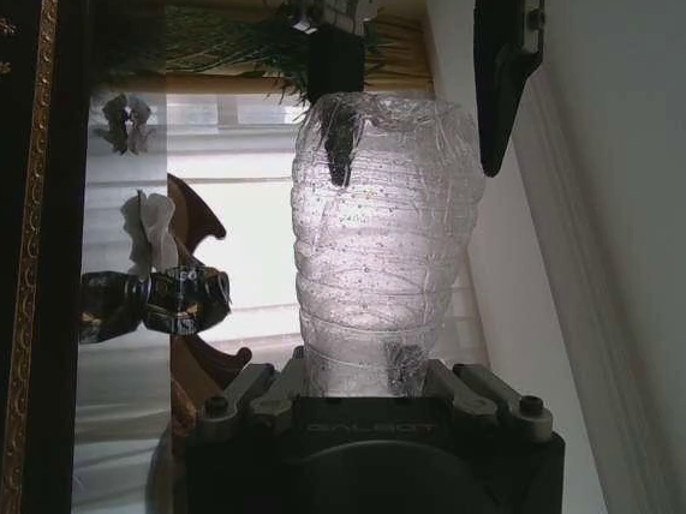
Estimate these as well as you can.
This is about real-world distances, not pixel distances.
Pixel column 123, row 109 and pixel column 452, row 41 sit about 2.74 metres from each other.
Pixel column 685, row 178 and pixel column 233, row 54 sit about 1.94 metres from each other.
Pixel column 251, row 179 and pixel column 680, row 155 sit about 2.10 metres from each other.
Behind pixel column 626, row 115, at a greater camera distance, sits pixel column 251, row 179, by 1.03 metres.
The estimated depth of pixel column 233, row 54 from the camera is 2.23 metres.
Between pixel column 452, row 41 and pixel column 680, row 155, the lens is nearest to pixel column 680, row 155.
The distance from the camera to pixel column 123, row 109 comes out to 0.47 metres.
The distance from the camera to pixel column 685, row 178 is 1.59 metres.
